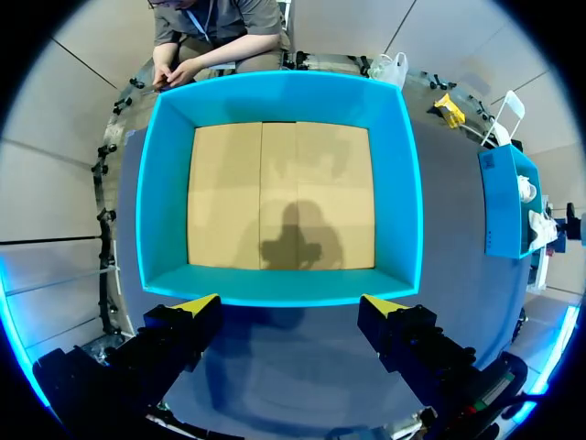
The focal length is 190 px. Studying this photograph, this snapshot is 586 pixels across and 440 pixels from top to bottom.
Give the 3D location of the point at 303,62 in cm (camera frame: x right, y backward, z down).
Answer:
(9.8, -113.8, -127.8)

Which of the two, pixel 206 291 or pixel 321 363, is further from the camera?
pixel 321 363

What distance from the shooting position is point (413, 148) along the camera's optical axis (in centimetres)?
20.5

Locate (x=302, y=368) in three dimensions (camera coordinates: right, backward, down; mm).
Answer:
(25, -341, 319)

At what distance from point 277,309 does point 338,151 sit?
31.8cm

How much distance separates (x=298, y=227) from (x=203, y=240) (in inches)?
7.03

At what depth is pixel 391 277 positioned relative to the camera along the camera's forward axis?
269mm

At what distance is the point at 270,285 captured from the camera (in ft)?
0.84

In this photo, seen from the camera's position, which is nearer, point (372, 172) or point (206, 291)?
point (206, 291)

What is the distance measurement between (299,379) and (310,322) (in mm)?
169

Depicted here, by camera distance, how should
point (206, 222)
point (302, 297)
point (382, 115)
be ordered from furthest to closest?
1. point (206, 222)
2. point (382, 115)
3. point (302, 297)

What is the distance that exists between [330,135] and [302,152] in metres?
0.07

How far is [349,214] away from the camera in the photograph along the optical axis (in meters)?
0.34

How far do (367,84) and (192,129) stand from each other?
13.04 inches

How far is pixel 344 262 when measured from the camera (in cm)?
33.9

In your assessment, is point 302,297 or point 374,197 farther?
point 374,197

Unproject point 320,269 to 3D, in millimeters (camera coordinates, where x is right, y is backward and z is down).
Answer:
(51, -338, 80)

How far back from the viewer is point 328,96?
252mm

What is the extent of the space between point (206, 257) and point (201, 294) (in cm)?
14.3

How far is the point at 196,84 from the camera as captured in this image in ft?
0.67

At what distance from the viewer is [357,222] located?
341mm

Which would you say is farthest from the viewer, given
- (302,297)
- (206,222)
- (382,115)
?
(206,222)

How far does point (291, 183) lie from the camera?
0.34 meters
